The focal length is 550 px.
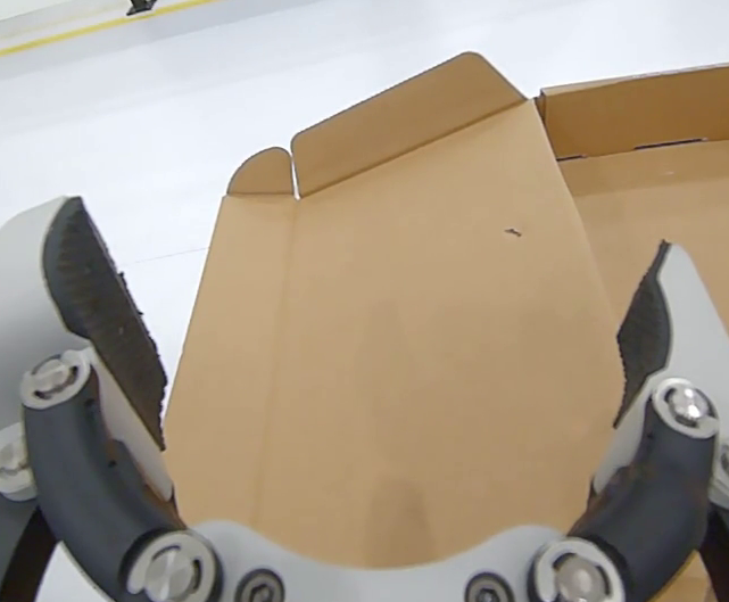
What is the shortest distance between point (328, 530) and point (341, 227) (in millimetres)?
208

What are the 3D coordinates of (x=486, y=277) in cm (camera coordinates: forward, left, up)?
(31.8, -7.1, 1.4)

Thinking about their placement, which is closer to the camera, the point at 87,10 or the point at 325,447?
the point at 325,447

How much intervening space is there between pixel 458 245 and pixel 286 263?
13.2cm

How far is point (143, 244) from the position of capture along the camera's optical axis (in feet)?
5.045

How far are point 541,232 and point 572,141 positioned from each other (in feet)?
0.463

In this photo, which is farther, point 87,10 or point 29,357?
point 87,10

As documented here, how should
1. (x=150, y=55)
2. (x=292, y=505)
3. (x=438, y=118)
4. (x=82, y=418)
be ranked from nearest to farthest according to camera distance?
1. (x=82, y=418)
2. (x=292, y=505)
3. (x=438, y=118)
4. (x=150, y=55)

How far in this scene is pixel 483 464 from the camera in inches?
10.27

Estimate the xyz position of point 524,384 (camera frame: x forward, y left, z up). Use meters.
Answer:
(0.272, -0.078, -0.040)

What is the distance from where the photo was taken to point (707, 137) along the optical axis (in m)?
0.403

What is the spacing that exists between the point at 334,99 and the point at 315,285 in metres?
1.534

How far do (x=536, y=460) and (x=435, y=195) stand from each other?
0.193 meters

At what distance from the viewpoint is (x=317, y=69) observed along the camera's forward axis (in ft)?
6.216

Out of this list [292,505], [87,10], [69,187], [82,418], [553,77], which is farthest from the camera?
[87,10]

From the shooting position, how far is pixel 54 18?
272.3 centimetres

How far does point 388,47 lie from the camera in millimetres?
1887

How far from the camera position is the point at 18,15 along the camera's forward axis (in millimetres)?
2706

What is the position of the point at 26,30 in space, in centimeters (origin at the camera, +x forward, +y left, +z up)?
(272.2, 183.8, 144.7)

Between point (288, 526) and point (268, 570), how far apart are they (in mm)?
228

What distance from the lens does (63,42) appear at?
2541 mm

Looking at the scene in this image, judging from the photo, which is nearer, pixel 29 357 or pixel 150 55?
pixel 29 357

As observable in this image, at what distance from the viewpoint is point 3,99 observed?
227.0cm
